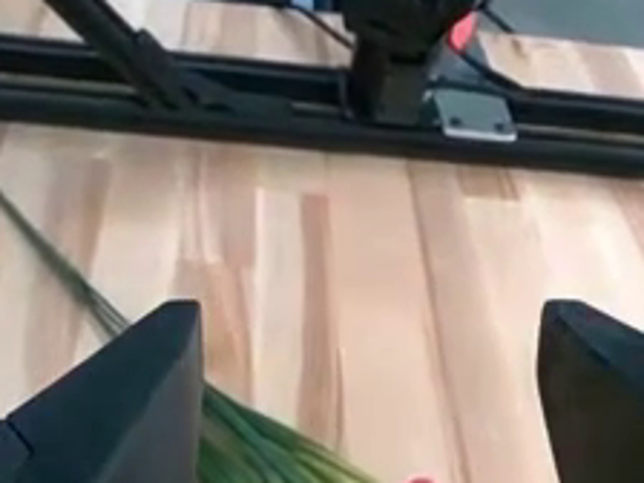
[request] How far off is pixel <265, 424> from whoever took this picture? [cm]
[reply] 42.7
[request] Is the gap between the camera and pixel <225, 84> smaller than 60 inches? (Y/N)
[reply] Y
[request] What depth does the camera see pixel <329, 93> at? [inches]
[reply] 24.9
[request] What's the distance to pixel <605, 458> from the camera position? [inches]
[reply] 3.6
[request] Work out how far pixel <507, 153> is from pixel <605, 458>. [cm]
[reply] 54.1
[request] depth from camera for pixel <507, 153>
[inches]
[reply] 24.3
